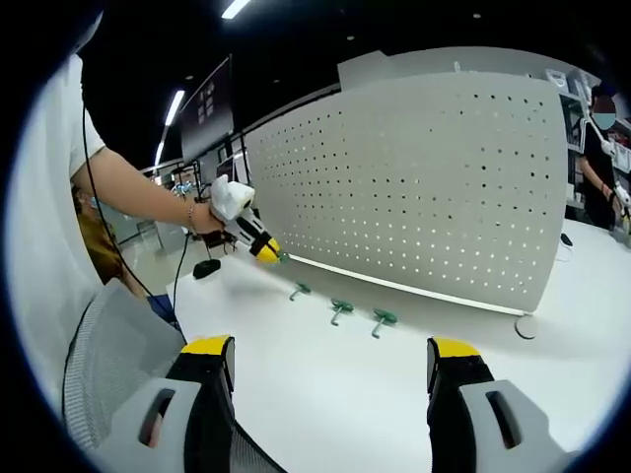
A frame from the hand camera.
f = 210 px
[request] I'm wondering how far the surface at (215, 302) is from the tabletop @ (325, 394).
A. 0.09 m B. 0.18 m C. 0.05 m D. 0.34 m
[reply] D
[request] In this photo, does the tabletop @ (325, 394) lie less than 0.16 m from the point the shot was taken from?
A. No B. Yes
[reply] A
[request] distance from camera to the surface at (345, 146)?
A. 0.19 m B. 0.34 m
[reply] B
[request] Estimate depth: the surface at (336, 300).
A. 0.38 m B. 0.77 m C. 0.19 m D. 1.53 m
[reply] A
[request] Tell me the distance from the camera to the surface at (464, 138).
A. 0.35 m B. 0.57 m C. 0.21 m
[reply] C
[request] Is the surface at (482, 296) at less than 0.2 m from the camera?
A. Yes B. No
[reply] B
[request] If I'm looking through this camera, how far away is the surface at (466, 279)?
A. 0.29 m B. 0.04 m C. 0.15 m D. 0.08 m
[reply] A
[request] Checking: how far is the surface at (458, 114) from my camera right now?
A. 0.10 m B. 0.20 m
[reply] B
